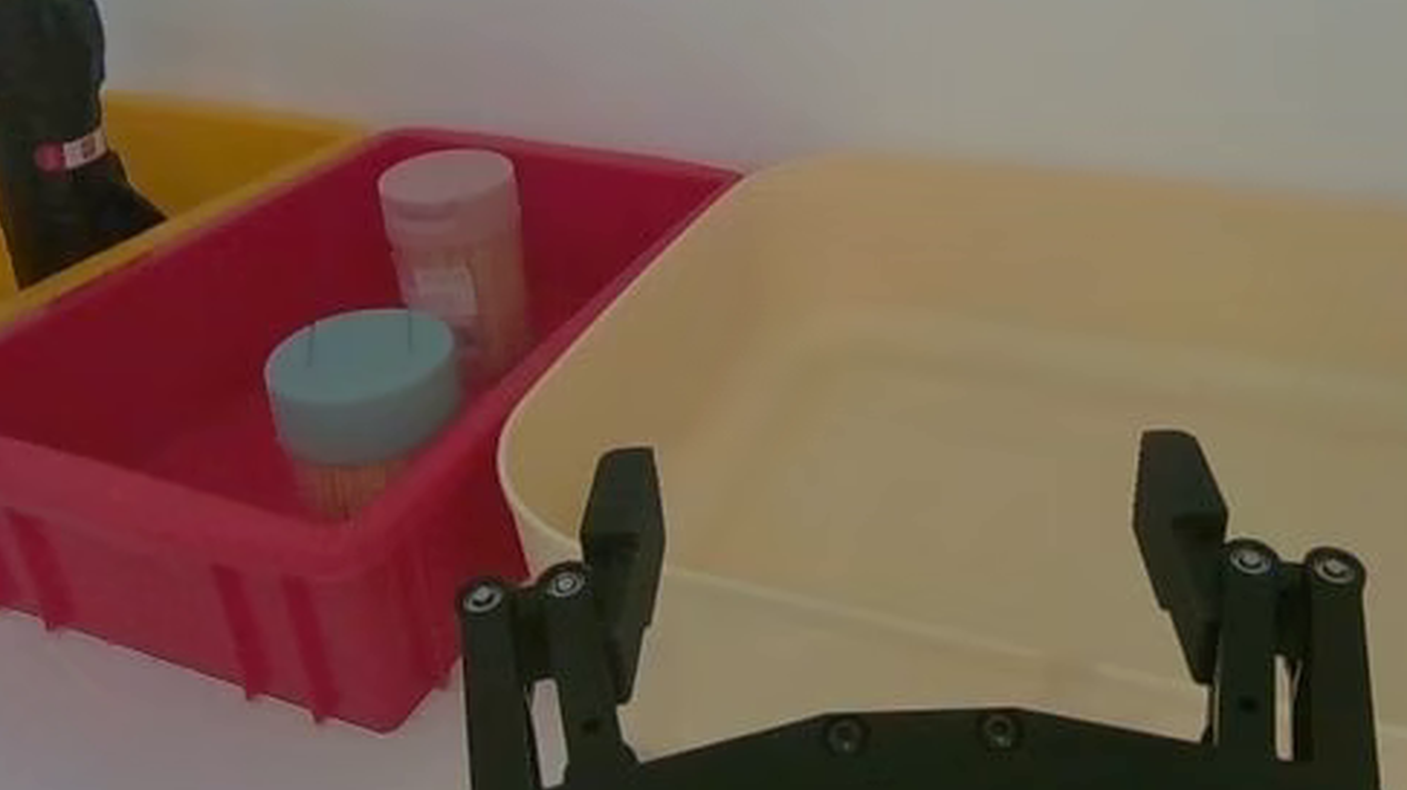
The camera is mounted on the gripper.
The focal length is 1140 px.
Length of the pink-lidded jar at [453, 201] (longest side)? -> Around 3.6 inches.
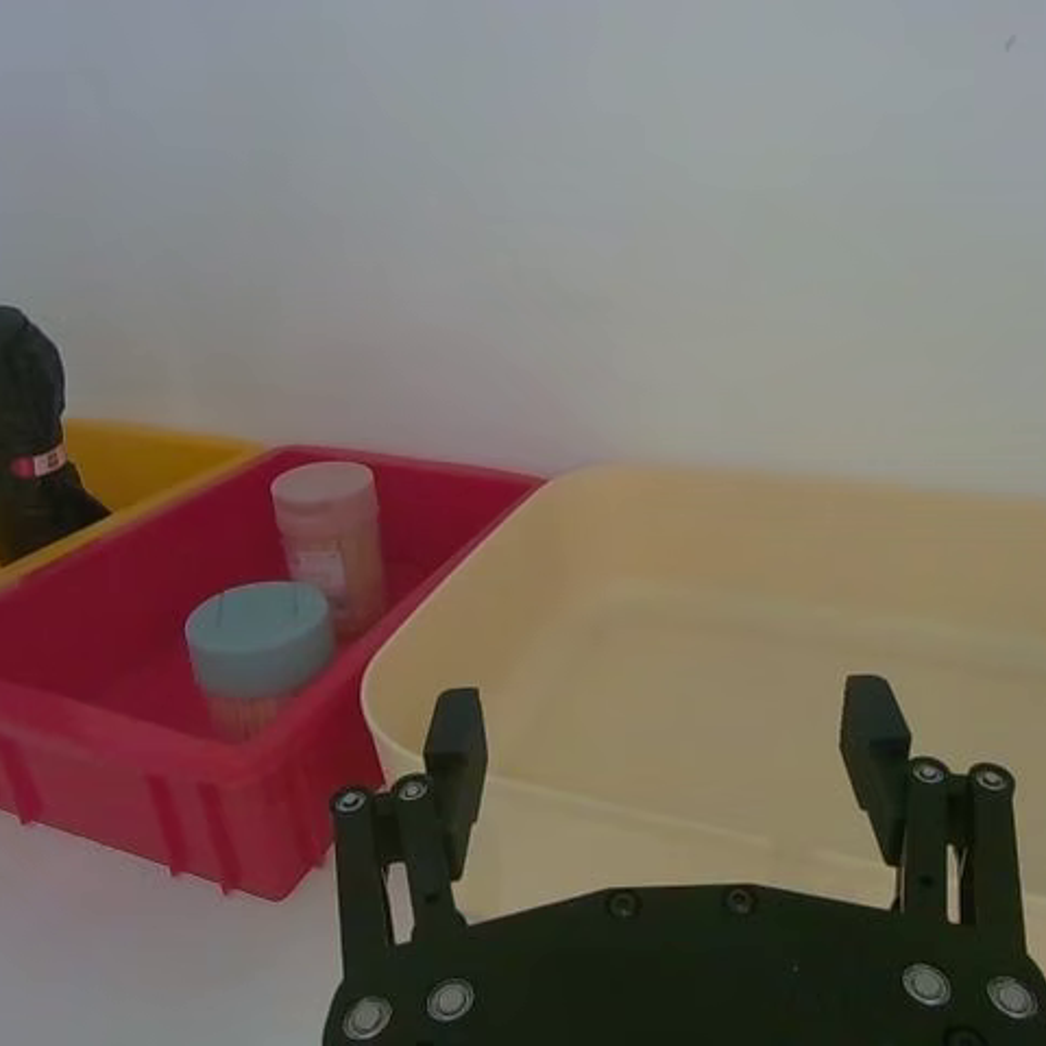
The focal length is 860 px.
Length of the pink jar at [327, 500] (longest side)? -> Around 3.6 inches.
